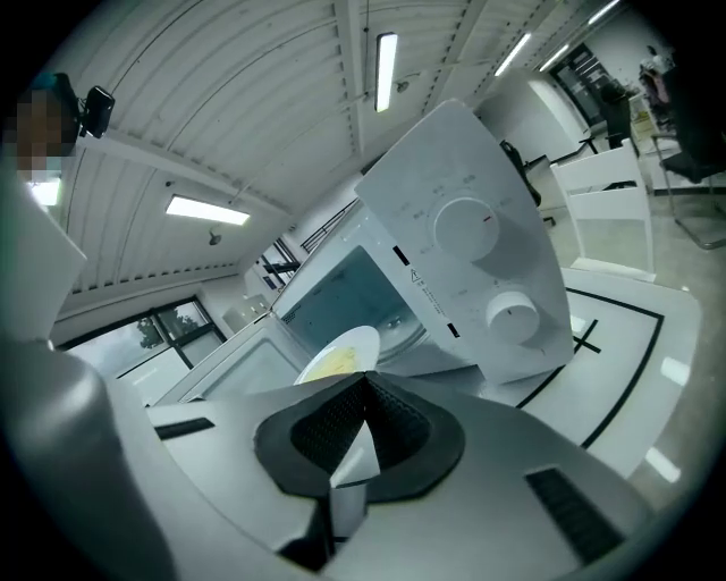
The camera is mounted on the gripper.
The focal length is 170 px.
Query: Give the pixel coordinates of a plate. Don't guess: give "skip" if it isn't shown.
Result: (337, 354)
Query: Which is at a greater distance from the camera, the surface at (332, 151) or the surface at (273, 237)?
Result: surface at (273, 237)
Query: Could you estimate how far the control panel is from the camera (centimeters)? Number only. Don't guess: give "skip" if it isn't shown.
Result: 10.4
